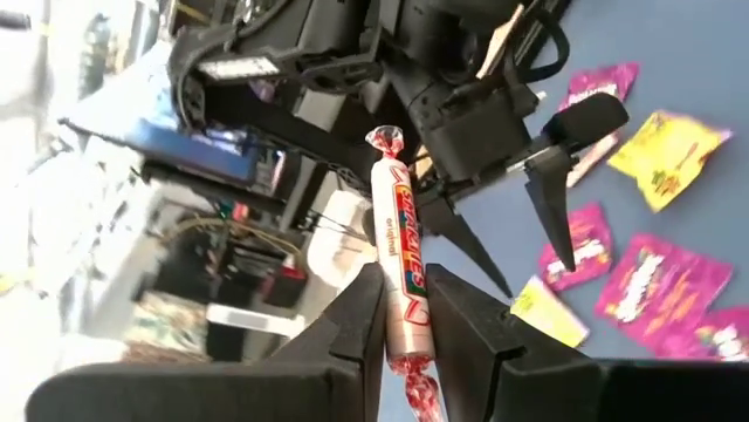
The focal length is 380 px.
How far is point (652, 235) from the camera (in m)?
0.314
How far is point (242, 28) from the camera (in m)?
0.325
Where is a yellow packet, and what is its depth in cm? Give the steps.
Location: (536, 306)
Edges: (521, 293), (587, 335)
Span in the image = √((587 − 521)² + (335 − 293)²) = 78 px
True span ≈ 7.6 cm
Distance = focal length × true span / span in the image = 380 × 7.6 / 78 = 37.0 cm
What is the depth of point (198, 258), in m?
4.178
